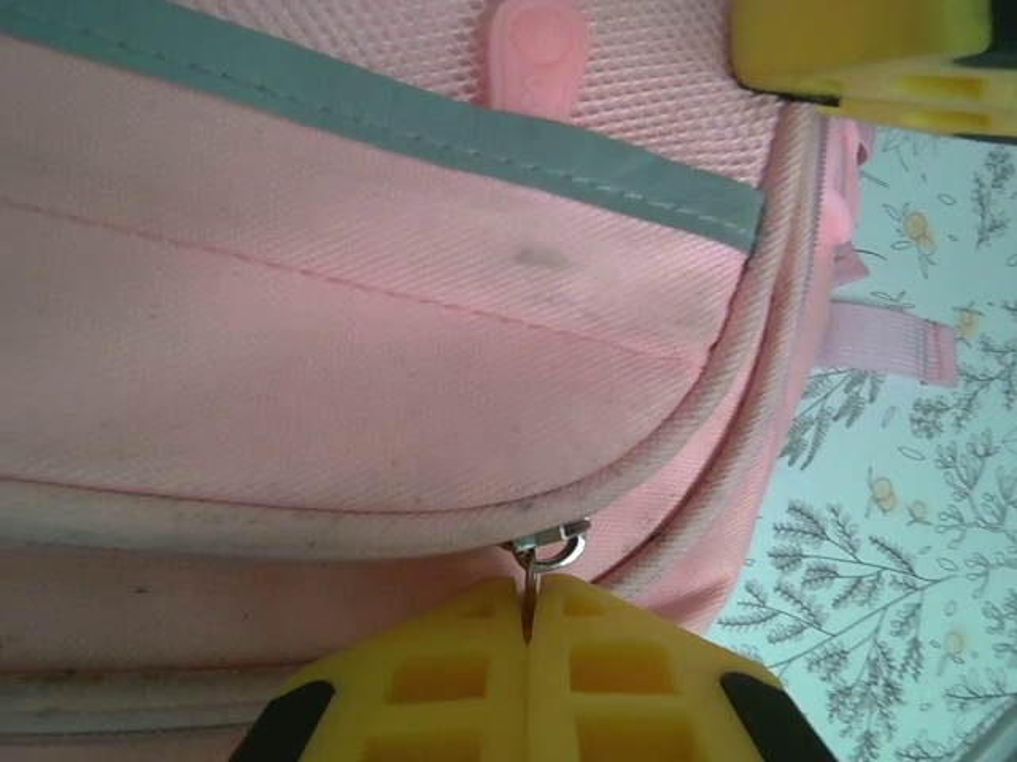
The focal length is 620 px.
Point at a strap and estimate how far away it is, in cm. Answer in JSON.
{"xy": [866, 337], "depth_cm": 25.1}
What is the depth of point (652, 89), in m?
0.085
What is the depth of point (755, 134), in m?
0.089
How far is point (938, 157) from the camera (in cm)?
27.4
